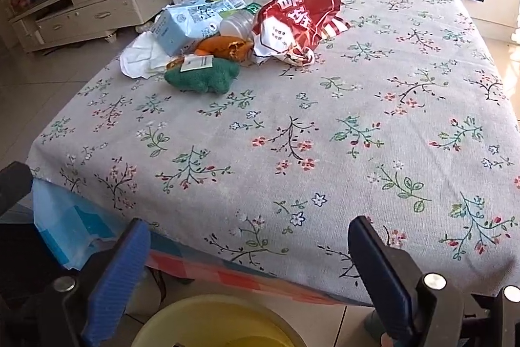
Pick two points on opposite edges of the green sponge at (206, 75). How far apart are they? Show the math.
True size ≈ 7.0 cm
Endpoints: (165, 73), (236, 77)
Apparent size = √((236 − 165)² + (77 − 73)²) = 71 px
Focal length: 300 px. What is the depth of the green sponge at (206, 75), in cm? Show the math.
Distance from the camera = focal length × true size / apparent size = 300 × 7.0 / 71 = 29.6 cm
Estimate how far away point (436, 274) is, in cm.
7.0
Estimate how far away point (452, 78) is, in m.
0.231
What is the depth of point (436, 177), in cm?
16.8
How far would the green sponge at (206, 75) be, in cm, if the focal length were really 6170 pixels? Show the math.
Distance from the camera = focal length × true size / apparent size = 6170 × 7.0 / 71 = 608.3 cm
